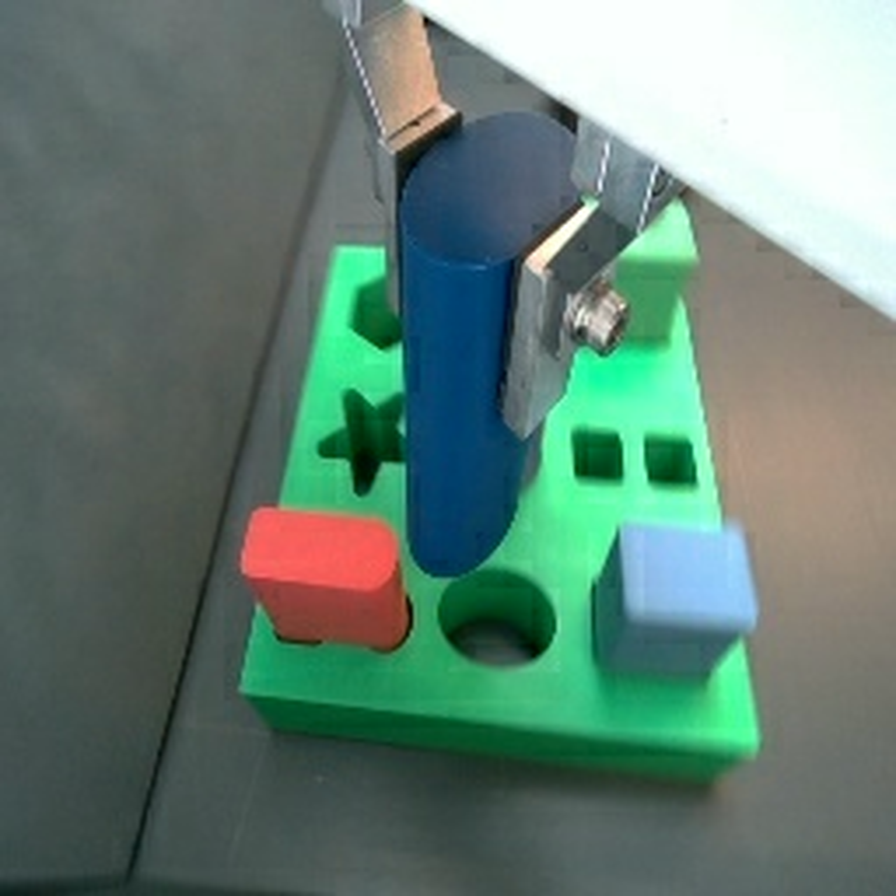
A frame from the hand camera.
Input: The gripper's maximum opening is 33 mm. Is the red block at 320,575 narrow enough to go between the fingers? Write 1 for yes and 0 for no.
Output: 0
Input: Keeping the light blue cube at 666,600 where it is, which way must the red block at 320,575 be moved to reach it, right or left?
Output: right
